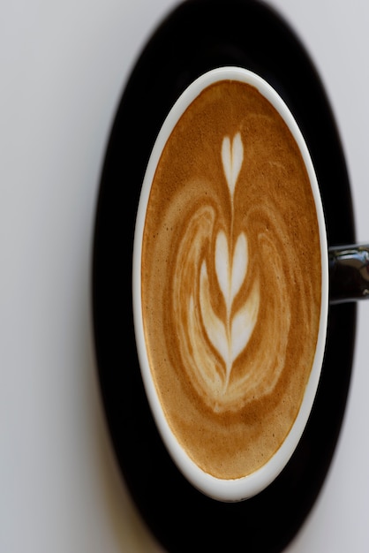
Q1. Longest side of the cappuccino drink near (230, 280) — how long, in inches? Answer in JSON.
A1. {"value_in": 3.5}

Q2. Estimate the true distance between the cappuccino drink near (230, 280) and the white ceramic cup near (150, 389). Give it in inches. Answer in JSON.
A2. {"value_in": 1.3}

